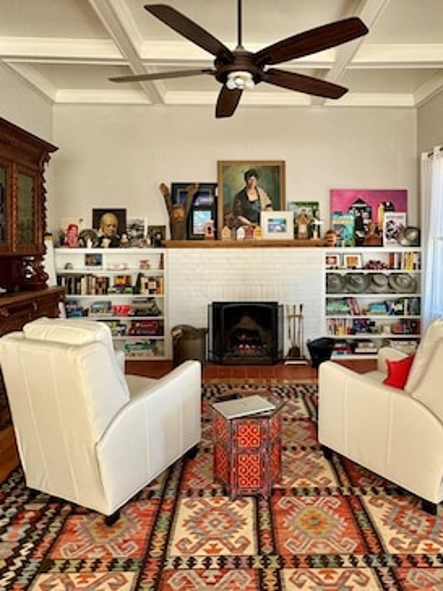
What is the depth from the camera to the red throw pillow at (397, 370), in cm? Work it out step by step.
Opposite edges: (408, 355), (397, 389)
Actual size across the line of sight ≈ 21.3 cm
Apparent size = √((408 − 397)² + (389 − 355)²) = 36 px
Focal length ≈ 460 px
Distance = focal length × actual size ÷ apparent size = 460 × 21.3 ÷ 36 = 272.2 cm
